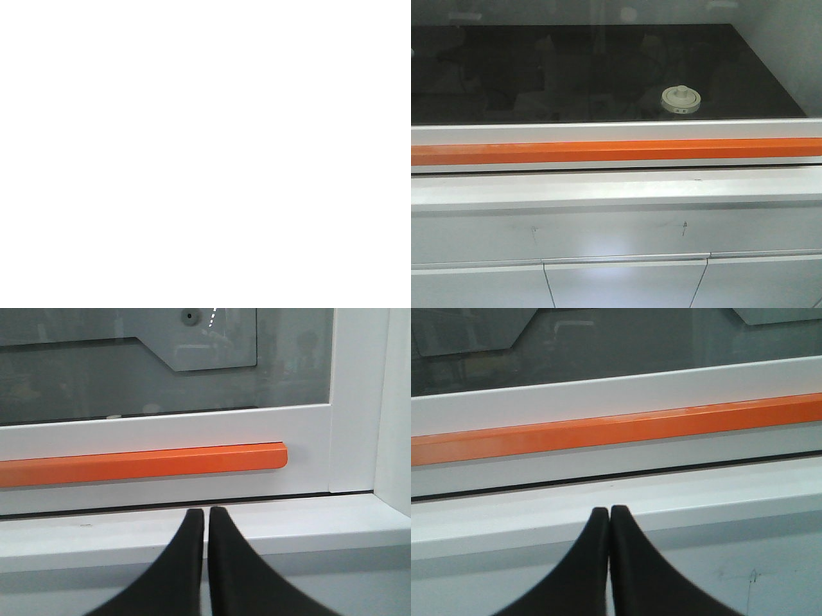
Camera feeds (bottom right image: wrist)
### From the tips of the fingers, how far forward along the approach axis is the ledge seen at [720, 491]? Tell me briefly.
That'd be 15.9cm.

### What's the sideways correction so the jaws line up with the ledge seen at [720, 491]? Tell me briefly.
10.7cm right to line up with the ledge seen at [720, 491].

